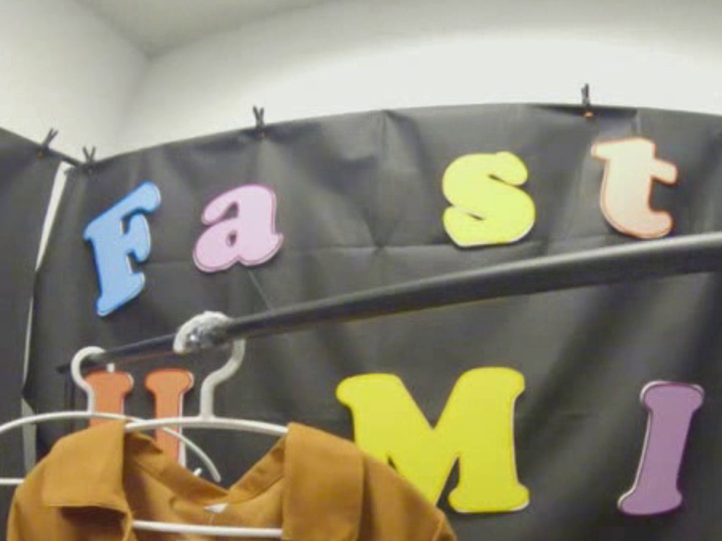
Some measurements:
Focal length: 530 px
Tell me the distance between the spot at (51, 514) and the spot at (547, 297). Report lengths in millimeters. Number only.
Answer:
920
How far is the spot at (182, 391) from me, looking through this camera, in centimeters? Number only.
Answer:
104.5
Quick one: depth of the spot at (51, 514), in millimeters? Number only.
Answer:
340
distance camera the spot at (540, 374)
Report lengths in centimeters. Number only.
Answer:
89.9
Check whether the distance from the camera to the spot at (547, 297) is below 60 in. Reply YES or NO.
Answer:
YES
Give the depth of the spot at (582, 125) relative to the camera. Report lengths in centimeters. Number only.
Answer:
117.7
